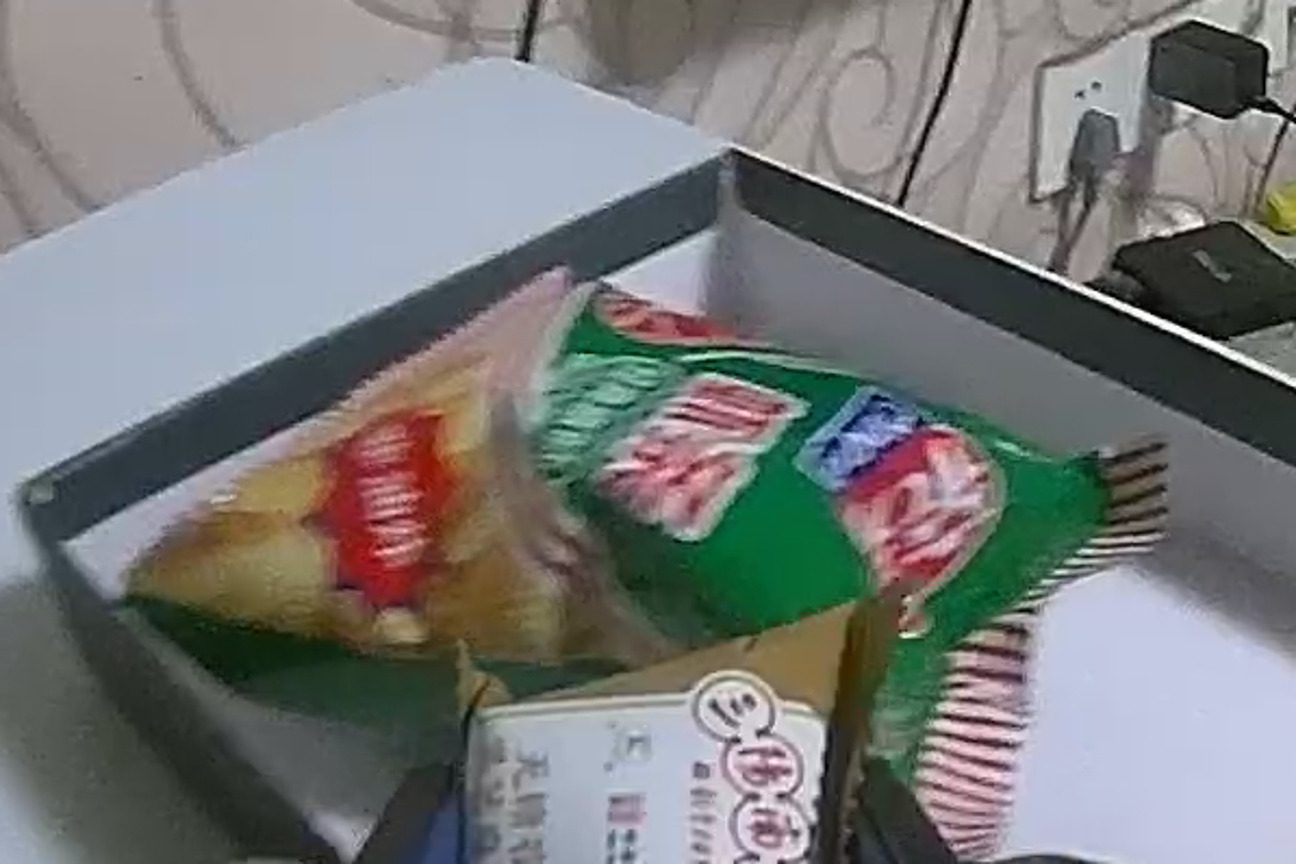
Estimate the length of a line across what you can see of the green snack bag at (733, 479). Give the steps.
Real span ≈ 7.7 cm
Endpoints: (541, 380), (1031, 633)
Span in the image = sqrt((1031 - 541)^2 + (633 - 380)^2) = 551 px
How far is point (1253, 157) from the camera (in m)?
1.090
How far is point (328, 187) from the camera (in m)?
0.438
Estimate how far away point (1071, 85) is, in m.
0.917
